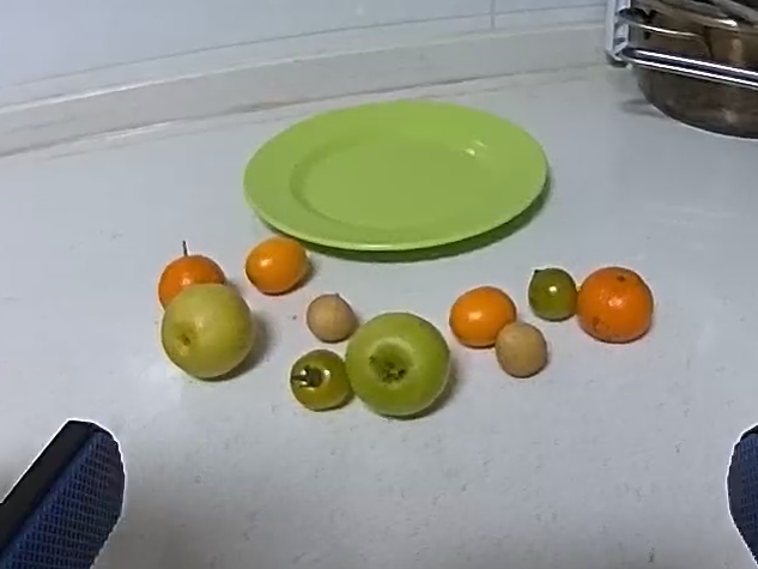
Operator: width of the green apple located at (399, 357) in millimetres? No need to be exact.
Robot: 50 mm
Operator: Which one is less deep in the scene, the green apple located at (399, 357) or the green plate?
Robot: The green apple
